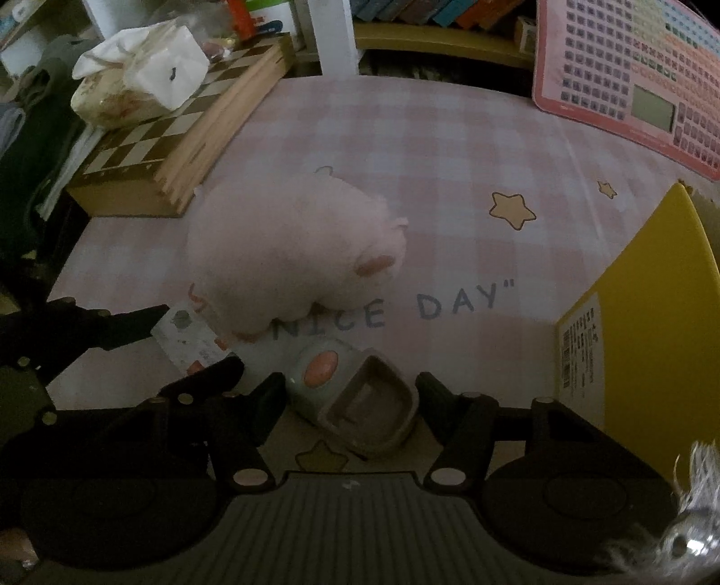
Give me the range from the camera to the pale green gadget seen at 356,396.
The depth is 11.7cm.
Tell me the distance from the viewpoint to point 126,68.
It's roughly 19.0cm from the lens.
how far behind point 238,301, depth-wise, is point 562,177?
My estimate is 6.3cm.
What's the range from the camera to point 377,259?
14.6cm from the camera.
